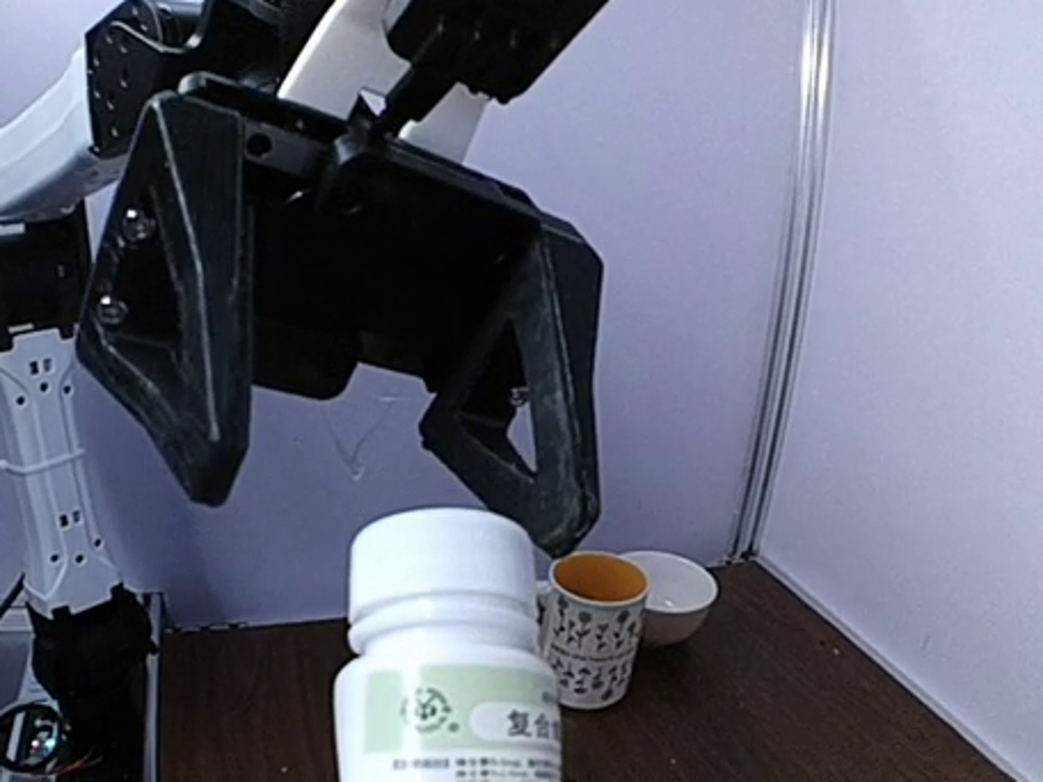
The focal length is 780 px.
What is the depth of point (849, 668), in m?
0.696
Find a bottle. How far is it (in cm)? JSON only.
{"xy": [447, 725], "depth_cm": 8.2}
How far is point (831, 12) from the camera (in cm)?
74.4
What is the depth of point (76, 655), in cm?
48.4
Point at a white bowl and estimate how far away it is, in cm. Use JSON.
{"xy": [682, 588], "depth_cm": 75.3}
